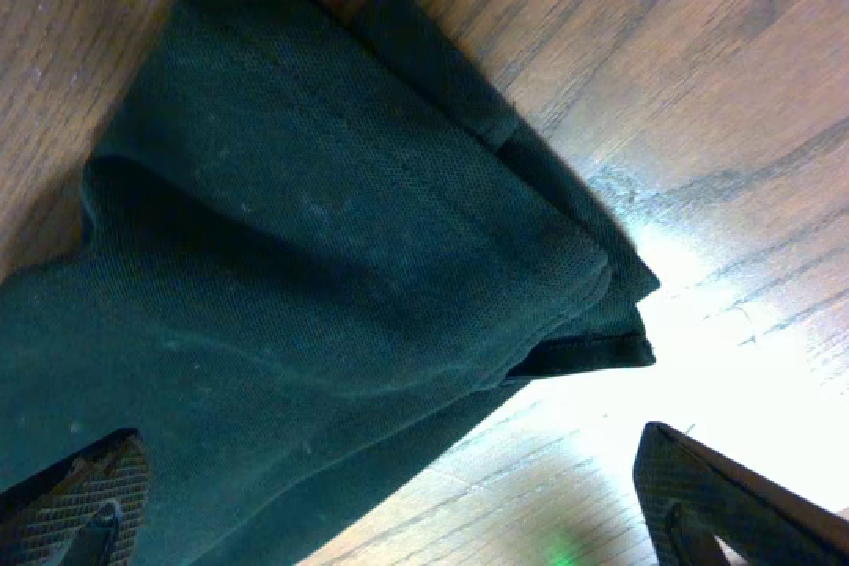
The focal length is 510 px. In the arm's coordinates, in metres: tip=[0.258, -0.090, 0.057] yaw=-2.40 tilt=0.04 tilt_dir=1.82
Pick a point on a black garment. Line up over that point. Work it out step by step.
Black garment: at (354, 261)
Spot straight below the gripper: (391, 325)
Gap right in the image ≈ -0.011 m
Gap up in the image ≈ 0.015 m
Image right, in the arm's axes = (cos(yaw), sin(yaw)) = (cos(-2.40), sin(-2.40)) = (-0.737, -0.675)
Image up, in the arm's axes = (-sin(yaw), cos(yaw)) = (0.675, -0.737)
Move = gap right · image right + gap up · image up = -0.011 · (-0.737, -0.675) + 0.015 · (0.675, -0.737) = (0.018, -0.004) m
Goal = tip + move = (0.258, -0.090) + (0.018, -0.004) = (0.276, -0.094) m
Length of the move = √(0.018² + (-0.004)²) = 0.018 m
Lined up already (within 0.02 m)? 0.018 < 0.02, so yes
